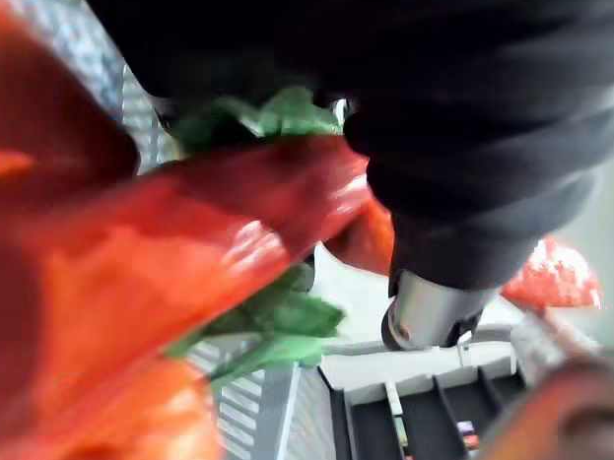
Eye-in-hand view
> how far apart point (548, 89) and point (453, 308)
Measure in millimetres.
91 mm
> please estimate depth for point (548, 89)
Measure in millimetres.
100 mm
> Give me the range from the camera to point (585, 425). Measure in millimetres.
78 mm
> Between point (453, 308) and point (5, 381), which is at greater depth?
Point (453, 308)
